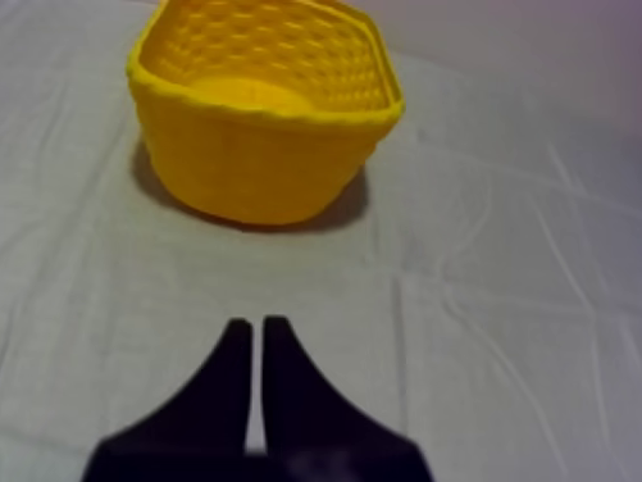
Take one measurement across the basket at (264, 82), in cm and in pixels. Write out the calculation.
Actual size: about 15.9 cm
Opposite edges: (137, 112), (401, 112)
Size in the image = 401 - 137 = 264 px
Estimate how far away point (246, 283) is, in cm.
30.6
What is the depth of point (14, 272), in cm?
27.7
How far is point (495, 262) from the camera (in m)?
0.36
